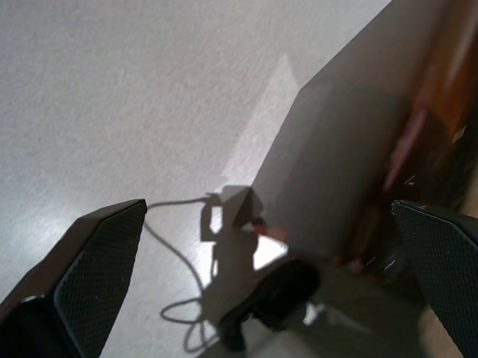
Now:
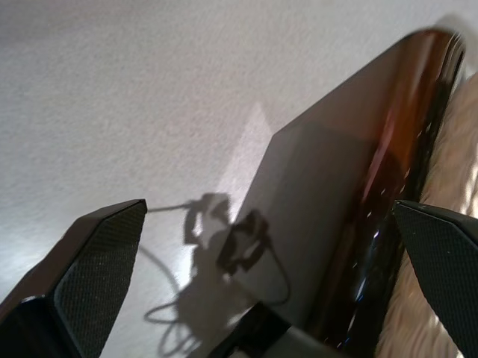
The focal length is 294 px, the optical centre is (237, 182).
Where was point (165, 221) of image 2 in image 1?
[179, 178]
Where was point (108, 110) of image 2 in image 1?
[124, 59]
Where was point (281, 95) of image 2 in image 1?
[311, 48]
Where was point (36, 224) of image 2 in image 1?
[48, 175]
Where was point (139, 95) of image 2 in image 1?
[156, 45]
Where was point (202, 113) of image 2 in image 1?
[223, 65]
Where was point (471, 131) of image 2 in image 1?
out of view
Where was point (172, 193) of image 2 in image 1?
[187, 149]
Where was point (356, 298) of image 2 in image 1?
hidden
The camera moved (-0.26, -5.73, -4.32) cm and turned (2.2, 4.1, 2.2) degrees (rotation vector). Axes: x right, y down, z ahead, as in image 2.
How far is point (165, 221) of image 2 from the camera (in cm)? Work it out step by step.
Match in image 1: (179, 178)
Lens distortion: small
Corrected for the turn = (179, 178) rotated by (-2.2, -4.1, -2.2) degrees = (157, 192)
Shift in y = 192 − 221 = -29 px
Pixels from centre = 192 − 182 = 10 px
Depth = (focal length × move down − pixels from centre × move ahead) / shift = (294 × (-5.73) − 10 × (-4.32)) / (-29) = (-1684.62 − (-43.2)) / (-29) = -1641.42 / (-29) = 56.6 cm
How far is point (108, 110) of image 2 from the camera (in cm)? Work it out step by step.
Match in image 1: (124, 59)
Lens distortion: small
Corrected for the turn = (124, 59) rotated by (-2.2, -4.1, -2.2) degrees = (97, 73)
Shift in y = 73 − 110 = -37 px
Pixels from centre = 73 − 182 = -109 px
Depth = (focal length × move down − pixels from centre × move ahead) / shift = (294 × (-5.73) − (-109) × (-4.32)) / (-37) = (-1684.62 − 470.88) / (-37) = -2155.5 / (-37) = 58.3 cm
